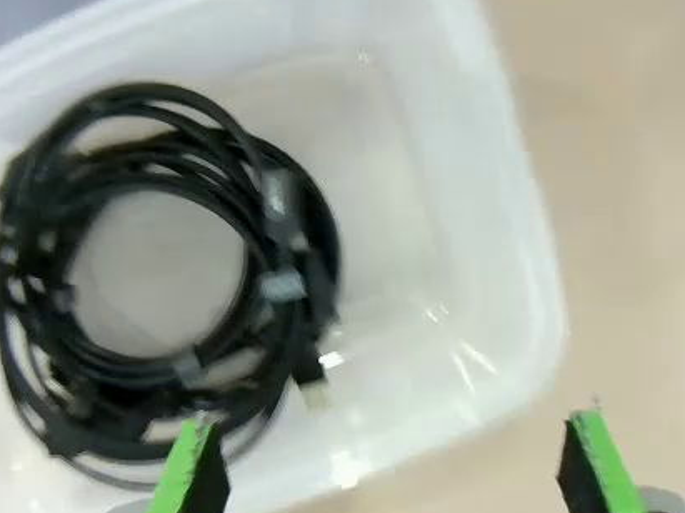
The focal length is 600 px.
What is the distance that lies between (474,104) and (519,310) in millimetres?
89

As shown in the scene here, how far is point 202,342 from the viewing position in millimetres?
299

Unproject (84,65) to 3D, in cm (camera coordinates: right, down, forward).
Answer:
(-11.4, -8.6, 24.3)

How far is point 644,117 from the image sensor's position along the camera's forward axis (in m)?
0.35

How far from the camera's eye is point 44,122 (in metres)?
0.28

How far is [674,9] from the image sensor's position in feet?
1.14

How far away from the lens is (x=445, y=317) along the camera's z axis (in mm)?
349

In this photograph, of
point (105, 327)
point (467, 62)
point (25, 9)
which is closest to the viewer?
point (467, 62)

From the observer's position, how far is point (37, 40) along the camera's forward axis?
0.695 ft

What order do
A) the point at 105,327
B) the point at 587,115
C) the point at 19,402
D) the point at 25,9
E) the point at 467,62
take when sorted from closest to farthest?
the point at 467,62
the point at 19,402
the point at 105,327
the point at 587,115
the point at 25,9

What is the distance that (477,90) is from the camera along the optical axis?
23.1 cm

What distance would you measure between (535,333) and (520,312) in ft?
0.04

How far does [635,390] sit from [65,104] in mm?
385

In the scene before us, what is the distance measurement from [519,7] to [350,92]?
122mm

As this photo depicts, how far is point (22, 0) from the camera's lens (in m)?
1.09

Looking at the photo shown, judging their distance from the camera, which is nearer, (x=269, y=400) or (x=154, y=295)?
(x=269, y=400)

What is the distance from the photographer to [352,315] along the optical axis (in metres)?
0.34

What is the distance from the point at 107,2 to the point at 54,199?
0.11 meters

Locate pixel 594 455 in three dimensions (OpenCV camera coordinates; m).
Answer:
(0.053, 0.041, 0.114)

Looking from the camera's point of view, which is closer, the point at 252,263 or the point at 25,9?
the point at 252,263

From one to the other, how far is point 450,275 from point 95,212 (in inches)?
7.83

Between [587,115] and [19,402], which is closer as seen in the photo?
[19,402]

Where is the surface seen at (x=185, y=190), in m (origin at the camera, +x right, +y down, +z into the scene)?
(-0.073, -0.032, 0.277)
